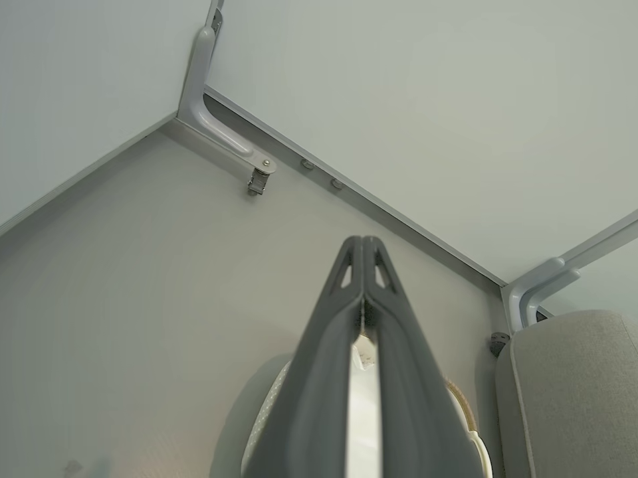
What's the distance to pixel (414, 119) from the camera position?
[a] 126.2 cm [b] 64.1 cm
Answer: [b] 64.1 cm
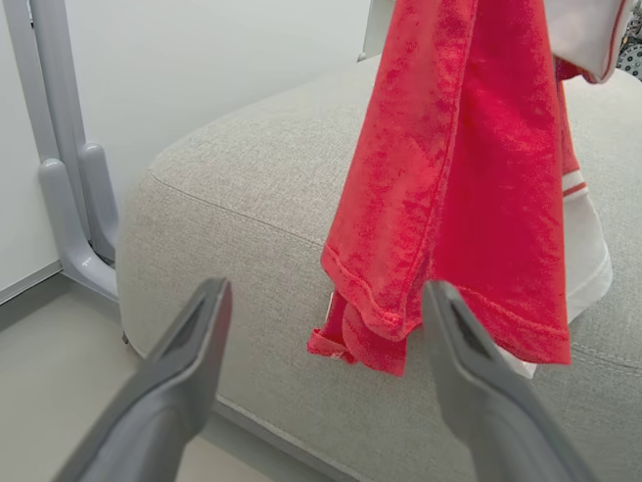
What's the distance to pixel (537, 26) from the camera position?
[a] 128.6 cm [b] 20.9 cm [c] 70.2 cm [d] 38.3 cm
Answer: [b] 20.9 cm
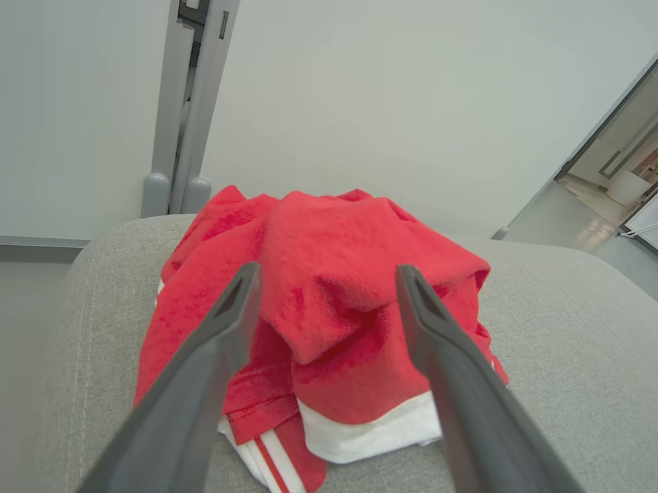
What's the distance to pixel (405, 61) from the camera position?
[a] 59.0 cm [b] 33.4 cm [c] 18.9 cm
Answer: [a] 59.0 cm
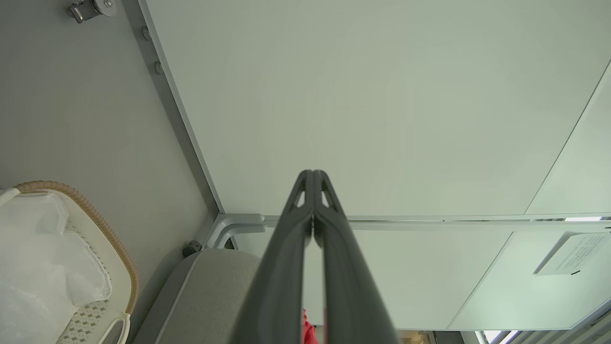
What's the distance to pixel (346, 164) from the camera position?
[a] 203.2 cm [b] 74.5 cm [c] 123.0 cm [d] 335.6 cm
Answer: [b] 74.5 cm
